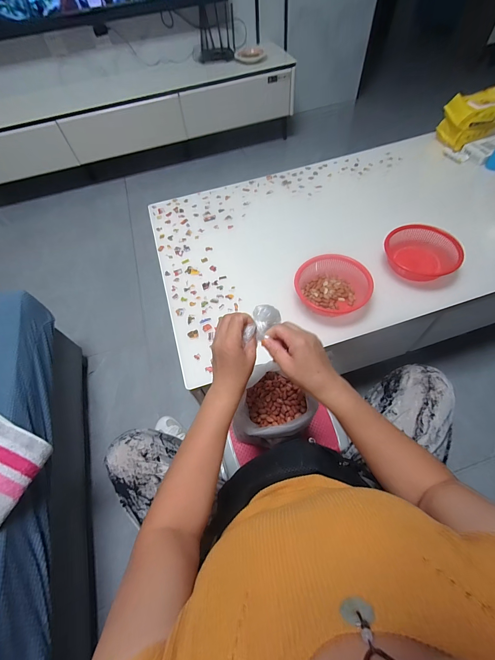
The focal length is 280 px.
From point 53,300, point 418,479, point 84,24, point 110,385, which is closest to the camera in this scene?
point 418,479

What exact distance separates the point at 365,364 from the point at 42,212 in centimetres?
205.1

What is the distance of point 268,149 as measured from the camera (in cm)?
191.2

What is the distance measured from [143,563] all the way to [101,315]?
3.971 feet

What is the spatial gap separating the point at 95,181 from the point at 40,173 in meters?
0.291

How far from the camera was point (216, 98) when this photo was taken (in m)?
1.623

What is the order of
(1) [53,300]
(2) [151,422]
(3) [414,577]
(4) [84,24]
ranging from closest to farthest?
(3) [414,577] < (2) [151,422] < (1) [53,300] < (4) [84,24]

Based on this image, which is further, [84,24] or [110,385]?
[84,24]

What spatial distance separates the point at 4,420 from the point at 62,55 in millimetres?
1991

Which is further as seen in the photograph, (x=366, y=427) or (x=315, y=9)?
(x=315, y=9)

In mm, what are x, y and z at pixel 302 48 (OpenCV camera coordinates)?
(370, -1892, 1916)

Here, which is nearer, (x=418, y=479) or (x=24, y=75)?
(x=418, y=479)

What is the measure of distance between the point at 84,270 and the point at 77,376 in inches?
26.96

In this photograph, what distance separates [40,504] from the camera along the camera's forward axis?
2.007 feet

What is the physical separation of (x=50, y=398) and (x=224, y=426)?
631 millimetres

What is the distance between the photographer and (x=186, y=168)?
183.6 centimetres

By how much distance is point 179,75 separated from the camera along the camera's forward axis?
174.8 centimetres

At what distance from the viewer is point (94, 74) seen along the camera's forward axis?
5.440 ft

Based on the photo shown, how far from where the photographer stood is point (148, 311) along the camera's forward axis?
132.3 centimetres

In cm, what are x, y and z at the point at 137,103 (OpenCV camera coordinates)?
(-60.9, -125.7, 158.0)

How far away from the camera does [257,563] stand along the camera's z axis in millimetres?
253

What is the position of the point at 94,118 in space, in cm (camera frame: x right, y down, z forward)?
(-82.4, -114.4, 153.8)

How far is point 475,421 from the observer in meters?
0.927
